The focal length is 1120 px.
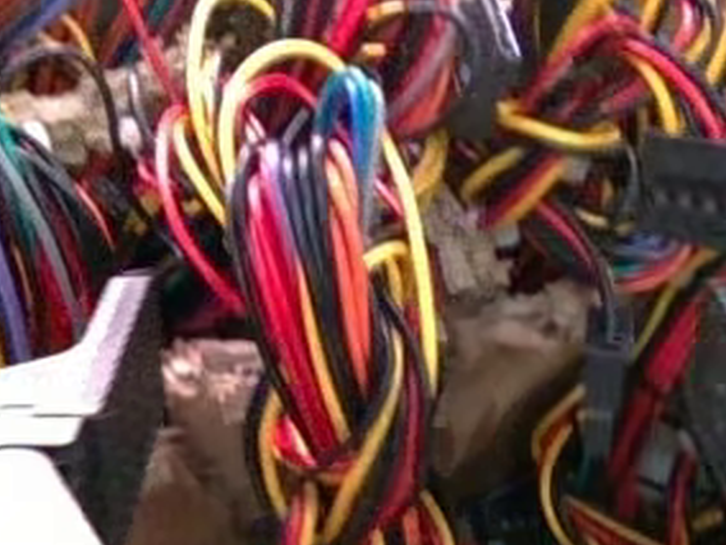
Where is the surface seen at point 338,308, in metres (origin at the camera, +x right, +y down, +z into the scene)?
(-0.004, 0.005, 0.158)

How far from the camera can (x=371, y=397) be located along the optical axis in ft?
0.530

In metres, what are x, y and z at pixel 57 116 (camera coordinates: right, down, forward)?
(-0.057, -0.029, 0.207)

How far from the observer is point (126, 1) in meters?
0.226

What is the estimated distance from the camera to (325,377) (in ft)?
0.526

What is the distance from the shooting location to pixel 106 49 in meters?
0.235

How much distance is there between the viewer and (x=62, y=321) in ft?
0.561

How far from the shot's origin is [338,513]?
0.168 m

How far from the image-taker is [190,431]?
0.182 meters

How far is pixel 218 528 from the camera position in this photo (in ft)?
0.626

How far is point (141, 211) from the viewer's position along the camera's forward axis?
0.200 m

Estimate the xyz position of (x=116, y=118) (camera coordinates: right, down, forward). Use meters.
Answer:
(-0.047, -0.029, 0.213)
